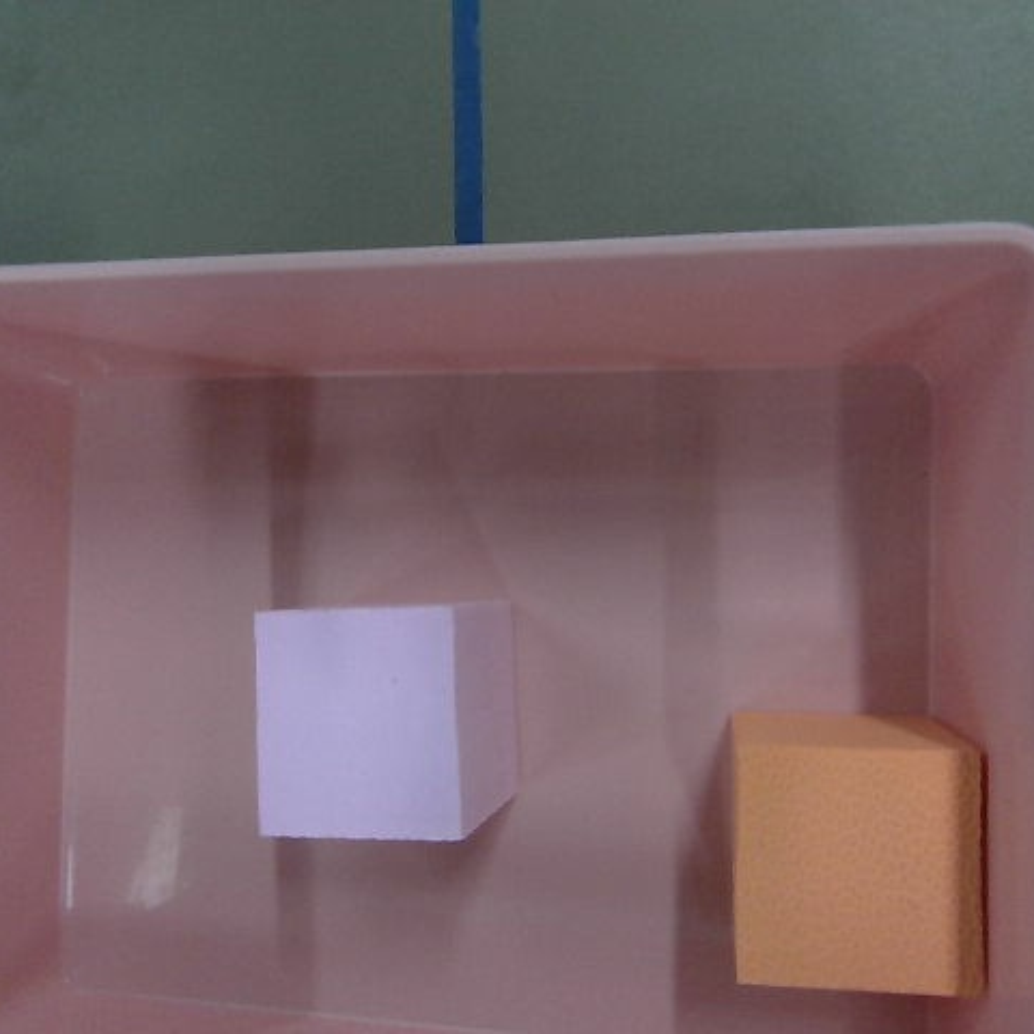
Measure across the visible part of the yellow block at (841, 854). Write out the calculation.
Actual size ≈ 6.2 cm
Endpoints: (735, 854), (981, 854)
Size in the image = 981 - 735 = 246 px
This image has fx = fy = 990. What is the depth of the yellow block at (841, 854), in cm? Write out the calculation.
Distance = focal length * actual size / size in the image = 990 * 6.2 / 246 = 25.0 cm
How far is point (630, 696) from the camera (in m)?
0.328
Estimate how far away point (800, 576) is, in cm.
32.0
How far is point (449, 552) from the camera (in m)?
0.341
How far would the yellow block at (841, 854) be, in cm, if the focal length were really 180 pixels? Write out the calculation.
Distance = focal length * actual size / size in the image = 180 * 6.2 / 246 = 4.5 cm
